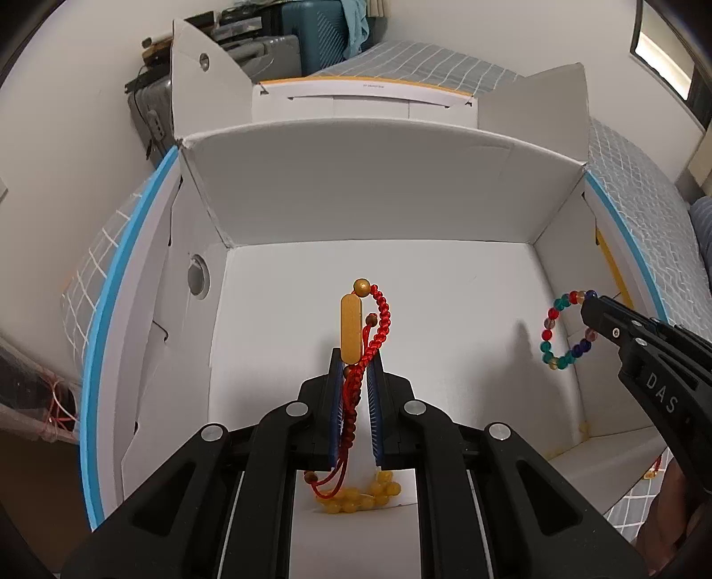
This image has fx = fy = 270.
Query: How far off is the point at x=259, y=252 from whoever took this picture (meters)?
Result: about 0.236 m
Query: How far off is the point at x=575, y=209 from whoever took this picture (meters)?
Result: about 0.185 m
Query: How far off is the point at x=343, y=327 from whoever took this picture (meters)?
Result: about 0.110 m
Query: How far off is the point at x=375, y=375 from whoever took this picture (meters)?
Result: about 0.097 m
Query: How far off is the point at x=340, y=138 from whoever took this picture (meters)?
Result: about 0.155 m
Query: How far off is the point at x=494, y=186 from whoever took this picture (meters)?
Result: about 0.192 m
